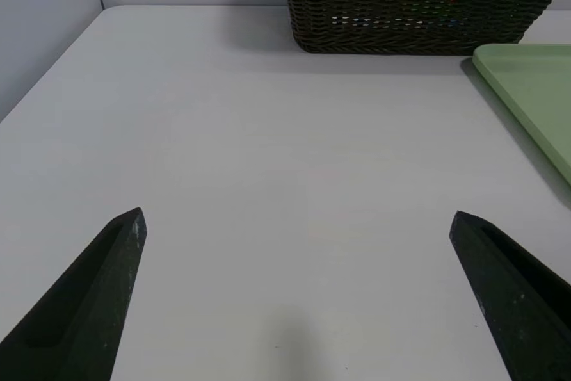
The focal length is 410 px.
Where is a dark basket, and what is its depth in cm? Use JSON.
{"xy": [339, 26], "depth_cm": 40.9}
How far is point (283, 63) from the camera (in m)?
0.413
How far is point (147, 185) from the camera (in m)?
0.278
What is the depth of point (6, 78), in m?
0.373
